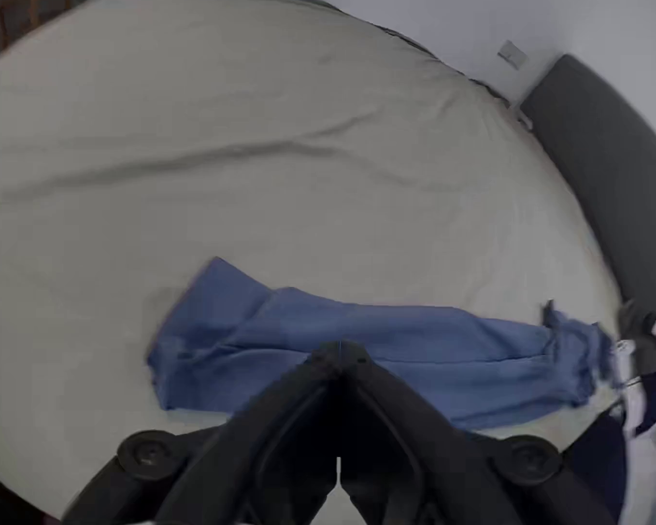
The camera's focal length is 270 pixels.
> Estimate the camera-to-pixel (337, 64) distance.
It's 50.7 centimetres away.
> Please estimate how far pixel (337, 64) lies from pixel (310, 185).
40.8 centimetres
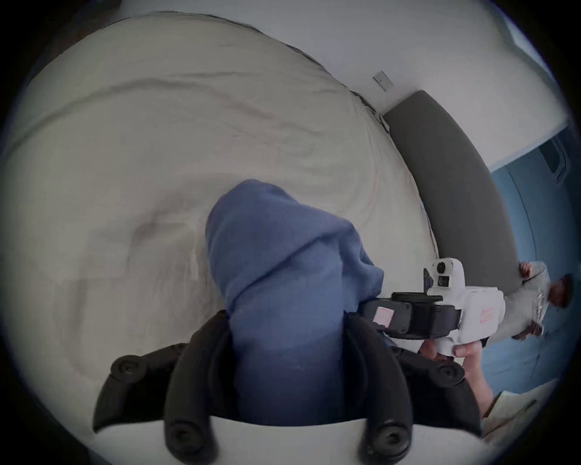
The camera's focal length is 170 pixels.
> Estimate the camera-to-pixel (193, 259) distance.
It's 10.6 centimetres away.
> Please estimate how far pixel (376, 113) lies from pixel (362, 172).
128.1 centimetres
